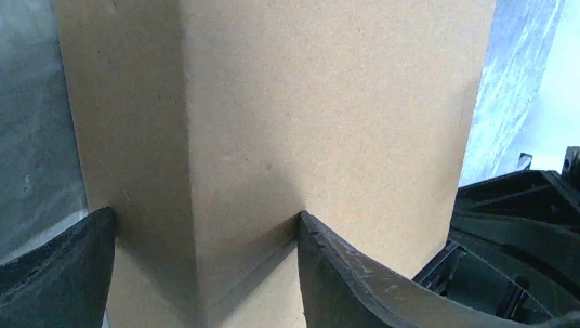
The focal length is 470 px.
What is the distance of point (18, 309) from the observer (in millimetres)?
72

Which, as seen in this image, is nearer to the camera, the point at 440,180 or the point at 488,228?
the point at 440,180

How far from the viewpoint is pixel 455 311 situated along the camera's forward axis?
0.259ft

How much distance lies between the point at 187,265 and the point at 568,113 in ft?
2.29

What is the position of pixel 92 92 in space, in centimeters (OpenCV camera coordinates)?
(-5.4, -2.0, 12.2)

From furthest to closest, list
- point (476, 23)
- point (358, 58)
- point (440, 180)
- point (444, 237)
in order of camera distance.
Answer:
1. point (444, 237)
2. point (440, 180)
3. point (476, 23)
4. point (358, 58)

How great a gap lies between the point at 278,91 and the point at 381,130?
6.2cm

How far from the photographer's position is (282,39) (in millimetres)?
113

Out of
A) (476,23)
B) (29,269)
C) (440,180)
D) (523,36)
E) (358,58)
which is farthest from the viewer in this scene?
(523,36)

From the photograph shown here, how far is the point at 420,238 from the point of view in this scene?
0.24 metres

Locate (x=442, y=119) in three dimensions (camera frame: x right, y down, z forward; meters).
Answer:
(0.064, -0.019, 0.211)

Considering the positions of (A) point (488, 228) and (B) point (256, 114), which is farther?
(A) point (488, 228)

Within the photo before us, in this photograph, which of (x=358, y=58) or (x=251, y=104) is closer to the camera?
(x=251, y=104)

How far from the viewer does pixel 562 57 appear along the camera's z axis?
2.184ft

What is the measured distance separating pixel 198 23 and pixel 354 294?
60 millimetres

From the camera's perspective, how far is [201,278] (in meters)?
0.12

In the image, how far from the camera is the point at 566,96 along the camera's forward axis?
0.68m

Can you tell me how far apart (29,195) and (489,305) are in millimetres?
452

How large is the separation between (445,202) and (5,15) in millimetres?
214

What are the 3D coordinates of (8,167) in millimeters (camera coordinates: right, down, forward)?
(-84, 1, 128)

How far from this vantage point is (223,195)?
4.52 inches

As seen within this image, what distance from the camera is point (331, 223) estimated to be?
0.16m

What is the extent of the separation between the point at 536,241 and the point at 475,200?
5.4 cm
